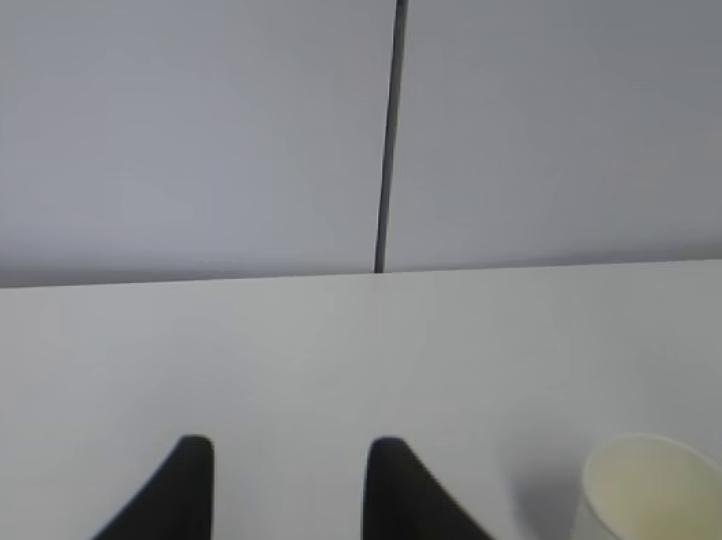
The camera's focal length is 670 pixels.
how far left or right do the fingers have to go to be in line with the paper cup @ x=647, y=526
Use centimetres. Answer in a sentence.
The left-right offset of the paper cup @ x=647, y=526 with respect to the end effector is 18.6 cm right.
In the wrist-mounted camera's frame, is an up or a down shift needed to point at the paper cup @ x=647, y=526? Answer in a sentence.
In image space, the end effector points at the paper cup @ x=647, y=526 after moving down.
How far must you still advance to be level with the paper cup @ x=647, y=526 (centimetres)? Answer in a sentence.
In the pointing direction, the distance still to close between the jaws and the paper cup @ x=647, y=526 is 19.0 cm.
